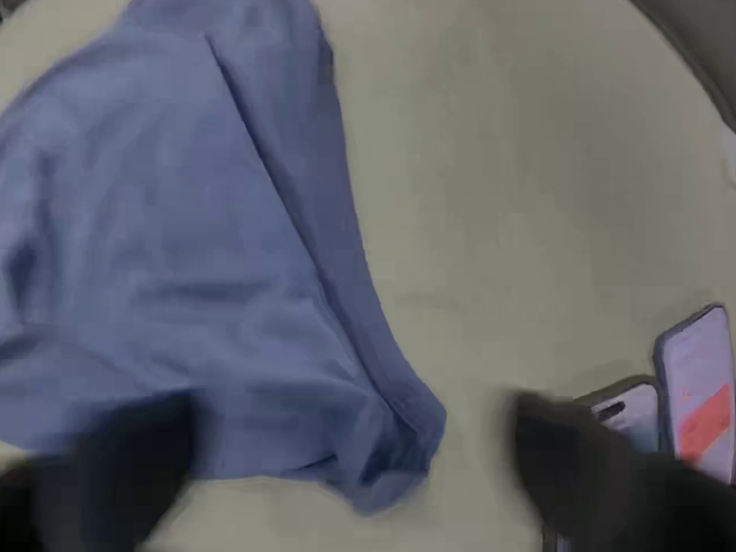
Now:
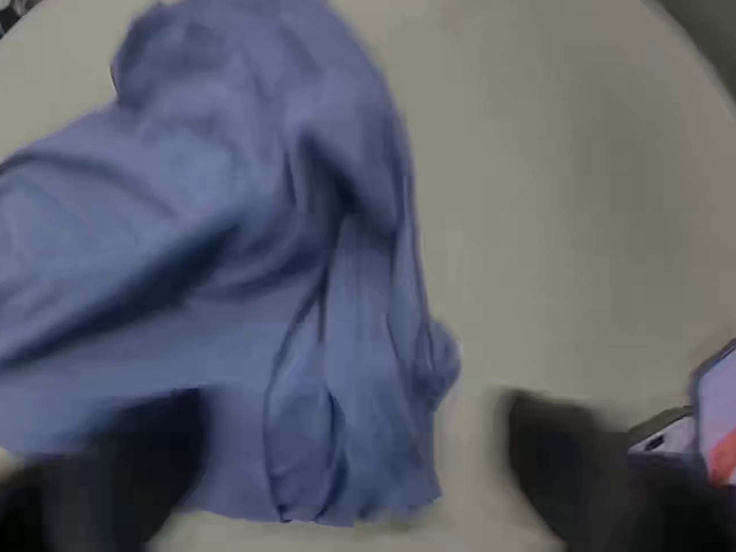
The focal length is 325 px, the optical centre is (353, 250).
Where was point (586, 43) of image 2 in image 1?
[542, 19]
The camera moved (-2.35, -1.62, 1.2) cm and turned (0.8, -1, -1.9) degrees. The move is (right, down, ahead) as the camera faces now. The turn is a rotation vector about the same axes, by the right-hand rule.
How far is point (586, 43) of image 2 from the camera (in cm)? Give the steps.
Same point in image 1: (542, 19)
Lens distortion: too large to triangulate
Depth by eye ≈ 18.9 cm
